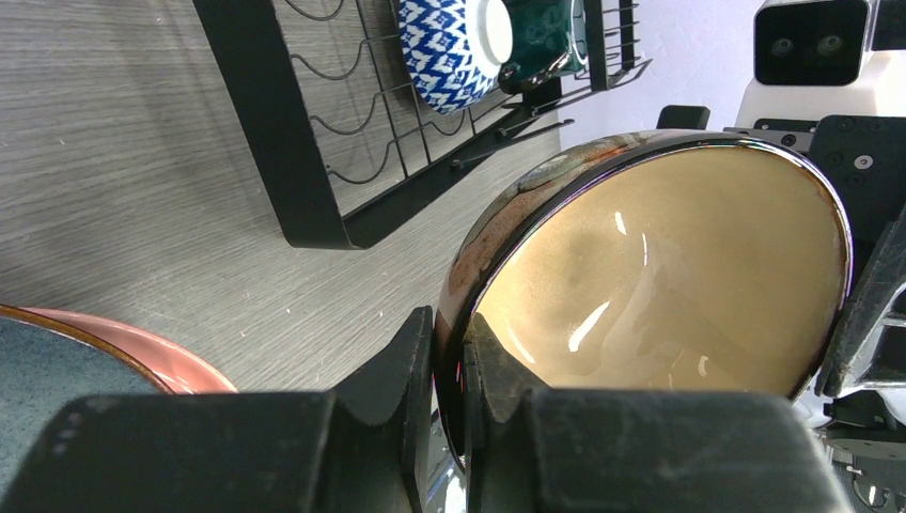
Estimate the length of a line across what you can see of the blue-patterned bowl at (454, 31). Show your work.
Real size ≈ 8.5 cm
Edge pixels: (405, 57), (509, 57)
Size in pixels = 509 - 405 = 104 px
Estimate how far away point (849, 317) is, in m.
0.144
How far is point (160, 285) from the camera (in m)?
0.229
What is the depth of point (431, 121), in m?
0.391
